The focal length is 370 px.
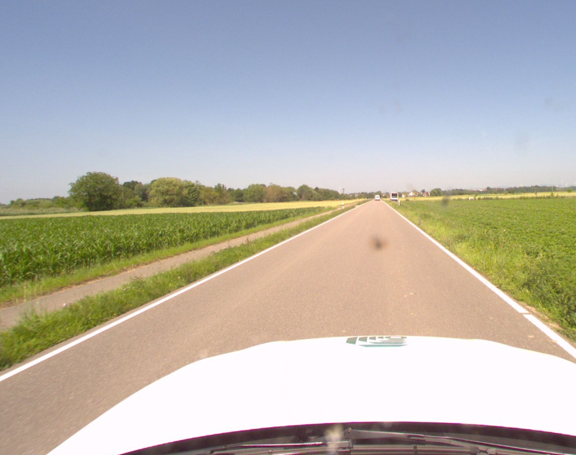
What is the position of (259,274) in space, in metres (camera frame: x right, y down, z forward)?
(-0.51, 0.96, 8.49)

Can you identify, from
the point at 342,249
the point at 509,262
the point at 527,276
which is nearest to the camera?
the point at 527,276

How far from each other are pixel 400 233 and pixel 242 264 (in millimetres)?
7373

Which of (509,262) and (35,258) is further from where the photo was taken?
(35,258)

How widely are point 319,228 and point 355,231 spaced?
410cm

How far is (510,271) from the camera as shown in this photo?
6249mm

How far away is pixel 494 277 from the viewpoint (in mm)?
6140

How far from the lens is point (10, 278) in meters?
11.7

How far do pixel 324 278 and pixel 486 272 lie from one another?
3202 millimetres

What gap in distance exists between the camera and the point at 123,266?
1333cm

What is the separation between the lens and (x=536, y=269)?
518 cm

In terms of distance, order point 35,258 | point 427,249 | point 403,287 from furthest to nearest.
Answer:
point 35,258 → point 427,249 → point 403,287

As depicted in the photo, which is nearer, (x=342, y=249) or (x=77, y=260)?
(x=342, y=249)

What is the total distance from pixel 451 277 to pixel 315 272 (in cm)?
283

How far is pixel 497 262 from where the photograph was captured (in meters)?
6.90

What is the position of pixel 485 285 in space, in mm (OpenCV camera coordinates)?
(3305, 984, 5798)

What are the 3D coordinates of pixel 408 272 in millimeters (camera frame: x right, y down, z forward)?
(2418, 895, 7196)

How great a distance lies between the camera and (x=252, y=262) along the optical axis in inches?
409

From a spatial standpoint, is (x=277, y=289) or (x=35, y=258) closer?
(x=277, y=289)

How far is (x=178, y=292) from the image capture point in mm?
7551

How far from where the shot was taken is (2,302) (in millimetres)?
9636

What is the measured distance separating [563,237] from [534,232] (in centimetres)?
258

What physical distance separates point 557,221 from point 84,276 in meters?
21.0
